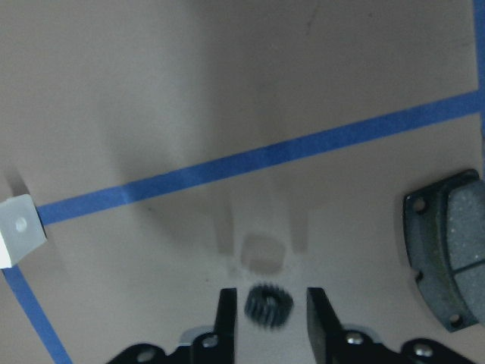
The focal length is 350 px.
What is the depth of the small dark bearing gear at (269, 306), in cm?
15.6
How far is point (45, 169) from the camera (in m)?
0.162
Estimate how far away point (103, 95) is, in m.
0.151
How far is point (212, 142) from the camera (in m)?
0.159
